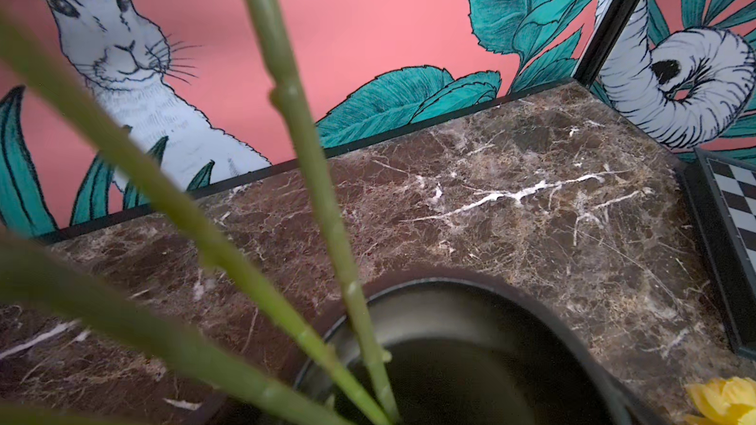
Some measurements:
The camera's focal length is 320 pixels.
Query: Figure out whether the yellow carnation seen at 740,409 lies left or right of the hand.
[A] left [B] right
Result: [B] right
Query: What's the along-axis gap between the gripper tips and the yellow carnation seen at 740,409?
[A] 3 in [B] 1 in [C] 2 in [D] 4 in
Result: [A] 3 in
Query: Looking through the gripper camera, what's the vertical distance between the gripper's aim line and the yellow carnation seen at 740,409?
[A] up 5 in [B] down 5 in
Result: [B] down 5 in
